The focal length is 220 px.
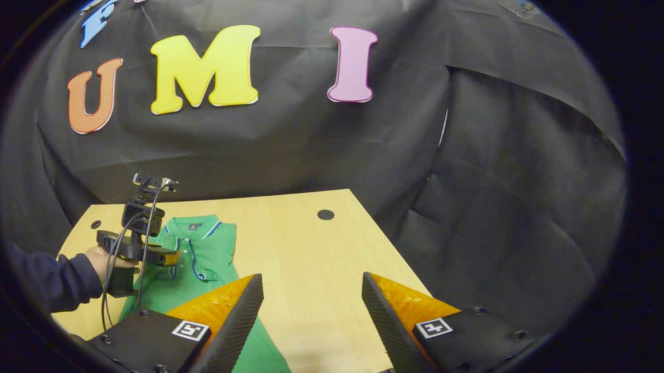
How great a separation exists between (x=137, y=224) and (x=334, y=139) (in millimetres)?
623

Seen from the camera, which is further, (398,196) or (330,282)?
(398,196)

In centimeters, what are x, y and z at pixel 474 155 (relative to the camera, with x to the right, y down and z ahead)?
(54.0, -12.7, 66.1)

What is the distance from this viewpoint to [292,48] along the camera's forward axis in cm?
50.8

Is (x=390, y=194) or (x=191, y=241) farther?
(x=390, y=194)

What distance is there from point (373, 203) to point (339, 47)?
2.282 feet

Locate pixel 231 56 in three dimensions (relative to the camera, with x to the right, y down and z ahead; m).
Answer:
(-0.282, -0.437, 0.463)

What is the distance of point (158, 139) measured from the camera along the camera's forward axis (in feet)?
1.625

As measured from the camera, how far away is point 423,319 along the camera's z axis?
8.1cm

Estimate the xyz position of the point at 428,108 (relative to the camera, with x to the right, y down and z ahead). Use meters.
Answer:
(0.381, -0.338, 0.713)

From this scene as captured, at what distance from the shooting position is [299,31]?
48.5 cm

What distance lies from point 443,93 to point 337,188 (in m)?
0.615

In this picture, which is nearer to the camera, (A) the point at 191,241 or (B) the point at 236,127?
(A) the point at 191,241

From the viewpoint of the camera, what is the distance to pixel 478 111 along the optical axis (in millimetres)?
601

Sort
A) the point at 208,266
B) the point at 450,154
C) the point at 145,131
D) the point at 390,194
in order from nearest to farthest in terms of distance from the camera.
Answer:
1. the point at 208,266
2. the point at 145,131
3. the point at 450,154
4. the point at 390,194

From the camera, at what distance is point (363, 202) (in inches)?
34.63

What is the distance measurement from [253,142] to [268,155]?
0.070 m

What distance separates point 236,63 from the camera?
18.88 inches

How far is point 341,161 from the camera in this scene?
757 millimetres

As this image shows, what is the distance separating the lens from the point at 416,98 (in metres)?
0.698

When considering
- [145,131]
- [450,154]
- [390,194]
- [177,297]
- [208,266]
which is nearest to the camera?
[177,297]

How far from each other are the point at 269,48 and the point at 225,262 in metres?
0.679

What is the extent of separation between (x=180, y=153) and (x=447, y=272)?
1201 mm
